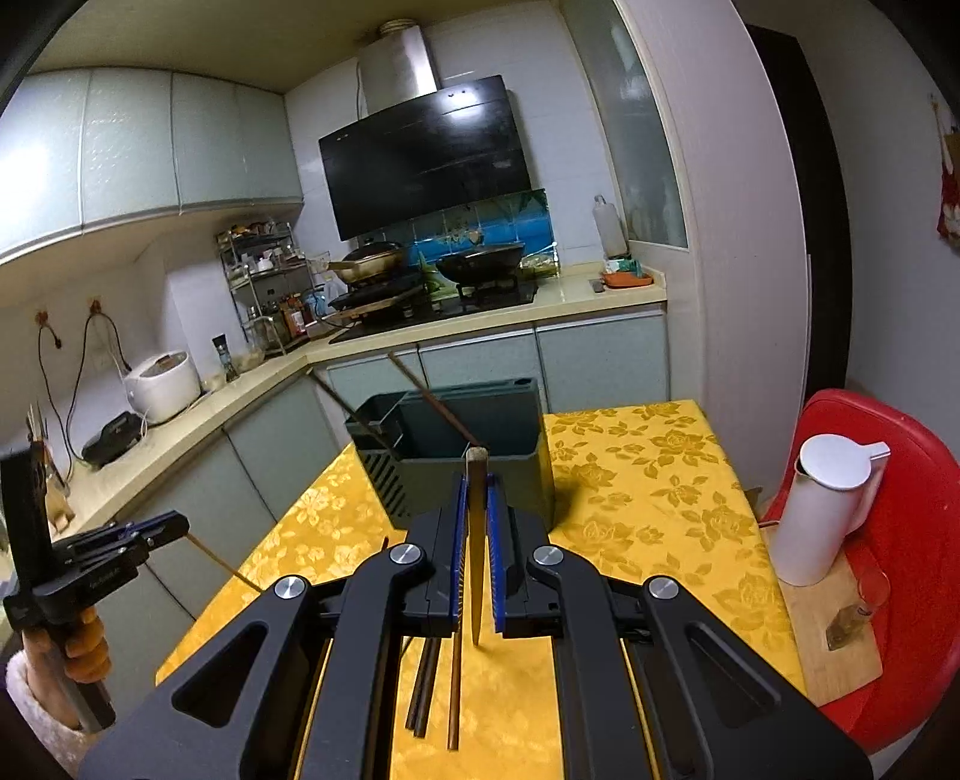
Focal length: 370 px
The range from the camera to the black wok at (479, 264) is 112.7cm.
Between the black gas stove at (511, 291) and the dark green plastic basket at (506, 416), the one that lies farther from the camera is the black gas stove.
